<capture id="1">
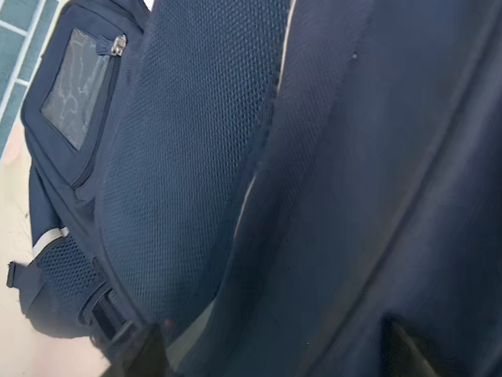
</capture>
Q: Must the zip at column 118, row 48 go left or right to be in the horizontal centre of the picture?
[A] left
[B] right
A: [B]
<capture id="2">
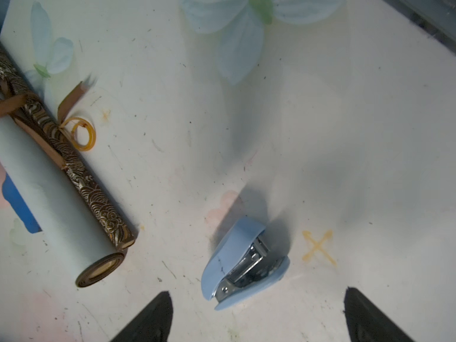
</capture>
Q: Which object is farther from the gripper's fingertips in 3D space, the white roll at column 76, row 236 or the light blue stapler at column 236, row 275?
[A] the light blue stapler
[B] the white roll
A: [B]
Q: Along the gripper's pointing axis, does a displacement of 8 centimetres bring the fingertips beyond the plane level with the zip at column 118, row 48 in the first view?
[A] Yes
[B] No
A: [B]
